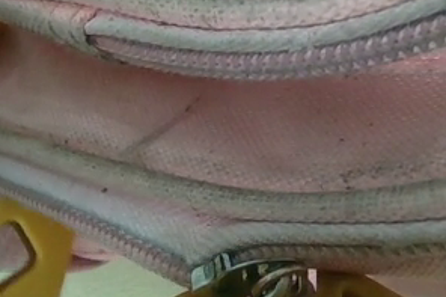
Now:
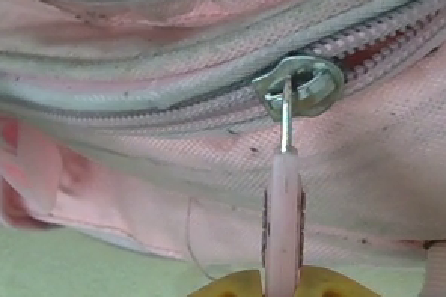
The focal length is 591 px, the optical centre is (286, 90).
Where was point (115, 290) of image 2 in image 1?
out of view
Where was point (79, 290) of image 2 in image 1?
out of view
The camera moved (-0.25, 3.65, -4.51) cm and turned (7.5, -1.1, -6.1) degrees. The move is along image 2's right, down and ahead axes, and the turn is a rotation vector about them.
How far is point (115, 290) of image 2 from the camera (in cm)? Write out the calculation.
Same point in image 1: out of view, so can't triangulate
Depth by eye ≈ 24.3 cm
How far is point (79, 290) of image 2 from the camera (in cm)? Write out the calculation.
Same point in image 1: out of view, so can't triangulate
Depth by eye ≈ 25.0 cm
